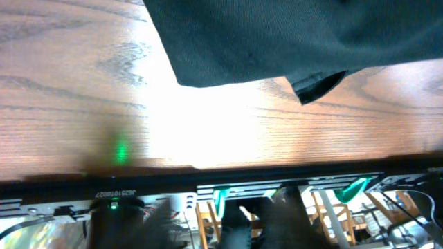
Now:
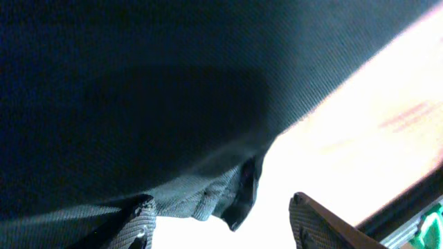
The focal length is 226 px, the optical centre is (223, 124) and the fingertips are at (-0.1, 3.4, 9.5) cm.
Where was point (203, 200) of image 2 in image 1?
[308, 78]
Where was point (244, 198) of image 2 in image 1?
[317, 92]
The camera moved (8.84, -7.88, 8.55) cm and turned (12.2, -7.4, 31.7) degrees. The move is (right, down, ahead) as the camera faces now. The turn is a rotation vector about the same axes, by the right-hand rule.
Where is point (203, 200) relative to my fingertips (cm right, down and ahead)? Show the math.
Same point in image 1: (308, 78)
Lens distortion: small
With the camera's turn undone = (308, 78) rotated by (-12.2, 7.4, -31.7) degrees = (312, 78)
Shift in y = 78 − 200 = -122 px
Pixels from centre = 78 − 124 = -46 px
Depth = (focal length × move down − pixels from centre × move ahead) ÷ shift = (226 × (-7.88) − (-46) × 8.55) ÷ (-122) = (-1780.88 − (-393.3)) ÷ (-122) = -1387.58 ÷ (-122) = 11.4 cm
Right of the camera = (x − centre x) × depth ÷ focal length = (203 − 223) × 11.4 ÷ 226 = -1.0 cm
Down from the camera = (y − centre y) × depth ÷ focal length = (200 − 124) × 11.4 ÷ 226 = 3.8 cm
Offset = (right, down, depth) − fingertips = (-1.0, 3.8, 11.4) − (-0.1, 3.4, 9.5) = (-0.9, 0.4, 1.9) cm
Between the fingers? maybe
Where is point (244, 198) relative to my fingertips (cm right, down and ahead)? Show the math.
Same point in image 1: (317, 92)
Lens distortion: small
With the camera's turn undone = (317, 92) rotated by (-12.2, 7.4, -31.7) degrees = (329, 84)
Shift in y = 84 − 198 = -114 px
Pixels from centre = 84 − 124 = -40 px
Depth = (focal length × move down − pixels from centre × move ahead) ÷ shift = (226 × (-7.88) − (-40) × 8.55) ÷ (-114) = (-1780.88 − (-342)) ÷ (-114) = -1438.88 ÷ (-114) = 12.6 cm
Right of the camera = (x − centre x) × depth ÷ focal length = (244 − 223) × 12.6 ÷ 226 = 1.2 cm
Down from the camera = (y − centre y) × depth ÷ focal length = (198 − 124) × 12.6 ÷ 226 = 4.1 cm
Offset = (right, down, depth) − fingertips = (1.2, 4.1, 12.6) − (-0.1, 3.4, 9.5) = (1.3, 0.7, 3.1) cm
Between the fingers? no
